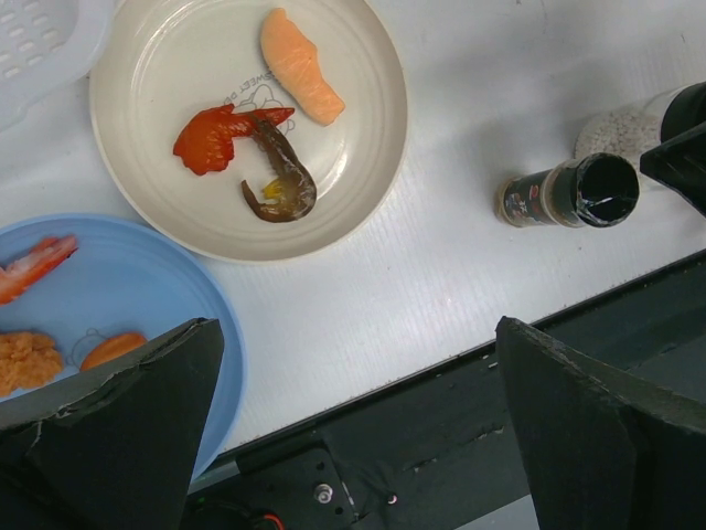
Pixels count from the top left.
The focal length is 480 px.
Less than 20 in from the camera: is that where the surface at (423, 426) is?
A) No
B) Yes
B) Yes
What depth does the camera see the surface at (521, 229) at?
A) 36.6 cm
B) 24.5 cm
A) 36.6 cm
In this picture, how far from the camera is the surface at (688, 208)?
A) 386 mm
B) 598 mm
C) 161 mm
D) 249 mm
A) 386 mm
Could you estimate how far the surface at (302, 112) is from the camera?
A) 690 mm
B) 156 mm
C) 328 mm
C) 328 mm
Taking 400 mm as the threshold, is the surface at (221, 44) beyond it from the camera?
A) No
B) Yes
A) No
